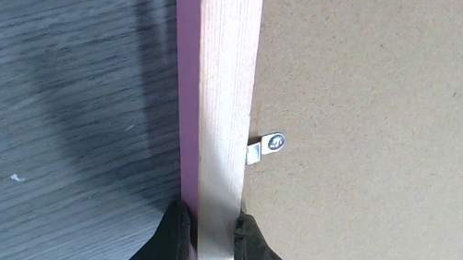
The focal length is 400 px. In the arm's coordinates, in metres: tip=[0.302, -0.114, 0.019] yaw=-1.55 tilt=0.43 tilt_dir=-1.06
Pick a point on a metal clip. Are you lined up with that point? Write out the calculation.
Metal clip: pixel (266, 146)
Going straight down, the gripper lands at: (218, 220)
Gap right in the picture ≈ 0.021 m
Gap up in the picture ≈ 0.024 m
Picture right, in the arm's axes = (cos(yaw), sin(yaw)) = (cos(-1.55), sin(-1.55)) = (0.021, -1.000)
Picture up, in the arm's axes = (-sin(yaw), cos(yaw)) = (1.000, 0.021)
Move = gap right × picture right + gap up × picture up = 0.021 × (0.021, -1.000) + 0.024 × (1.000, 0.021) = (0.024, -0.020) m
Target = tip + move = (0.302, -0.114) + (0.024, -0.020) = (0.326, -0.134) m
Length of the move = √(0.024² + (-0.020)²) = 0.031 m
Lined up (within 0.02 m)? 0.031 ≥ 0.02, so no
